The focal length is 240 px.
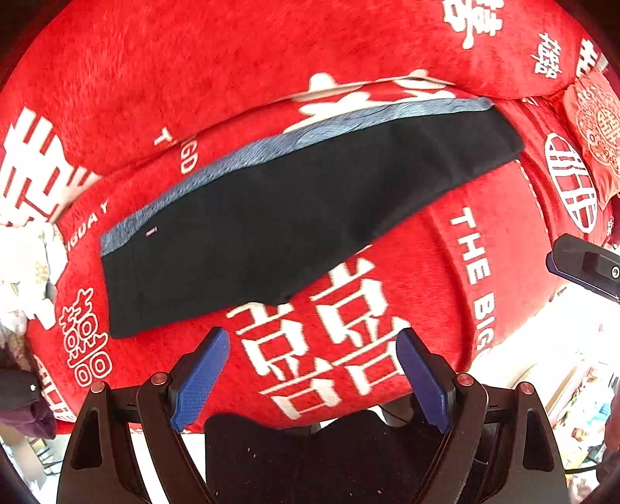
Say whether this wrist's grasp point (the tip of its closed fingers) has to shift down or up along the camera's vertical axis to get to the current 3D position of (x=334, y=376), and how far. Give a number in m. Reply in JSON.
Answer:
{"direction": "down", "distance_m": 0.102}

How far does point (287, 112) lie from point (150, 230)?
0.274 meters

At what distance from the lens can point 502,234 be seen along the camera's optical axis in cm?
28.4

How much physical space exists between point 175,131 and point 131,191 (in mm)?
132

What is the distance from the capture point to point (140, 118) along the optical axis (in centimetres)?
23.8

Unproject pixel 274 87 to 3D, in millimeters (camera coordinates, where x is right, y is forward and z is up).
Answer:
(-52, 267, 248)

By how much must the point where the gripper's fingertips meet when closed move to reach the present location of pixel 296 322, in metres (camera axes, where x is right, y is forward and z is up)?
(-0.018, 0.143, -0.033)

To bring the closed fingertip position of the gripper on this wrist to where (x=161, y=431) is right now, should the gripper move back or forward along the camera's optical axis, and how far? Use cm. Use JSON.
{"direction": "back", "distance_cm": 8.3}

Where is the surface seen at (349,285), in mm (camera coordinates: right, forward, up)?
(44, 277, -25)

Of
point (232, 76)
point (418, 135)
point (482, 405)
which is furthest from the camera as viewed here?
point (418, 135)

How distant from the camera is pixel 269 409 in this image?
0.894 feet

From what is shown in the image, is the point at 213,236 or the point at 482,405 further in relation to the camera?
the point at 213,236

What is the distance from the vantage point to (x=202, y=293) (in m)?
0.267

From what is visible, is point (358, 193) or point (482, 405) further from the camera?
point (358, 193)

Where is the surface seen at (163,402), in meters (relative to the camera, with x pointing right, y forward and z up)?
(-0.051, 0.060, -0.047)

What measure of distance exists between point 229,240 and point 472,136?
16.49 inches

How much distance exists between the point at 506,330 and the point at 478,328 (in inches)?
2.67

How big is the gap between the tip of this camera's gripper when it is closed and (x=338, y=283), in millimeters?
151

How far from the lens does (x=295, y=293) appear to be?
274mm

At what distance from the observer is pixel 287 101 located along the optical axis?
319mm

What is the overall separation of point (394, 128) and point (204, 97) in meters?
0.280

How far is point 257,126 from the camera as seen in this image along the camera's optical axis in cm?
31.7

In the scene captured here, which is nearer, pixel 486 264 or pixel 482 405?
pixel 482 405

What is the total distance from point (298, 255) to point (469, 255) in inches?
9.13

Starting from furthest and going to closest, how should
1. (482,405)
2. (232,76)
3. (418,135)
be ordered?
1. (418,135)
2. (232,76)
3. (482,405)

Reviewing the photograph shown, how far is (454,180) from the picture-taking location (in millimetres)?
289

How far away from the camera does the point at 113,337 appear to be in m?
0.281
